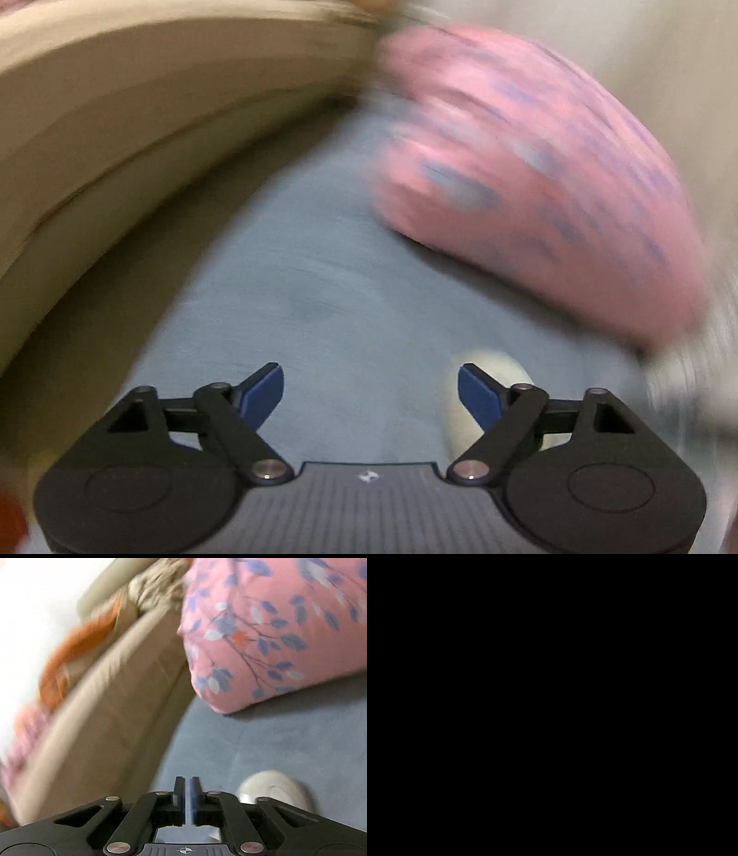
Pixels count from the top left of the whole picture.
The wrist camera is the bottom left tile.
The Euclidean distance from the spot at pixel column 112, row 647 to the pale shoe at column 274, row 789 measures 101 centimetres.
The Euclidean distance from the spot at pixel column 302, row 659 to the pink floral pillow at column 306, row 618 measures 6 centimetres.
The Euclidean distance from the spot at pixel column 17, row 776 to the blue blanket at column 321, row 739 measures 99 centimetres.
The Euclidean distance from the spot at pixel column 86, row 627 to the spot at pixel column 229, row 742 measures 102 centimetres.
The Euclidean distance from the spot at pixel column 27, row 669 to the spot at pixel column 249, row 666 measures 343 centimetres.
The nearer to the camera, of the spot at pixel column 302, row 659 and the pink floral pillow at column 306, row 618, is the pink floral pillow at column 306, row 618.
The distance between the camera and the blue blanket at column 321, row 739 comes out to 31 centimetres.
